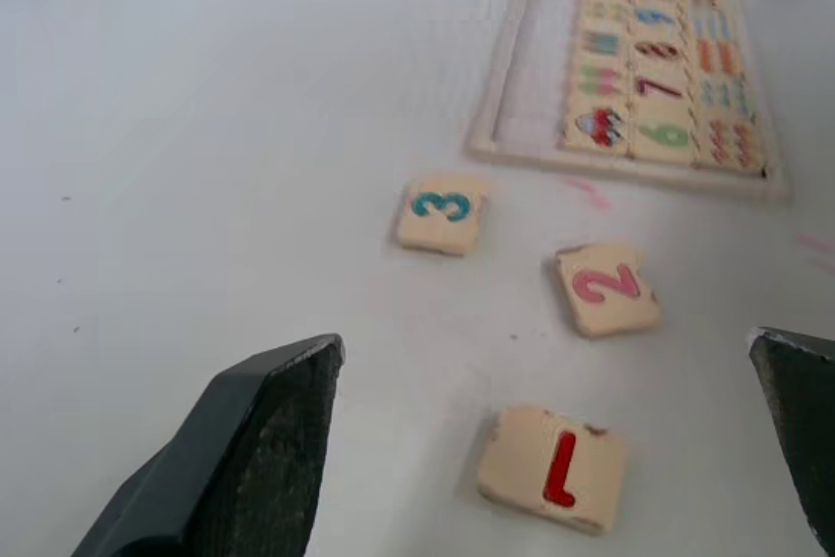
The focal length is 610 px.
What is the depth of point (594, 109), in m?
0.262
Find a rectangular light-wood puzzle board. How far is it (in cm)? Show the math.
Location: (625, 75)
Edge pixels: (497, 55), (758, 89)
Apparent span = √((758 − 497)² + (89 − 55)²) = 263 px
Actual span ≈ 12.6 cm
Distance = focal length × actual span / apparent span = 610 × 12.6 / 263 = 29.2 cm
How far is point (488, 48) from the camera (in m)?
0.300
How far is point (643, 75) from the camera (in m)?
0.284
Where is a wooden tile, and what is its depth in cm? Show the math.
Location: (554, 467)
Edge pixels: (488, 443), (620, 490)
Apparent span = √((620 − 488)² + (490 − 443)²) = 140 px
Actual span ≈ 3.6 cm
Distance = focal length × actual span / apparent span = 610 × 3.6 / 140 = 15.7 cm
